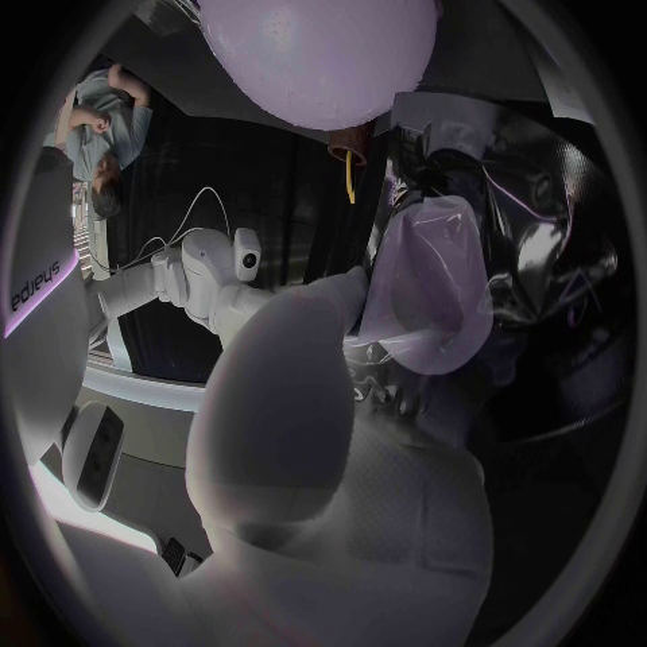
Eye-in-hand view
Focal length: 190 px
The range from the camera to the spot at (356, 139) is 26.5 cm.
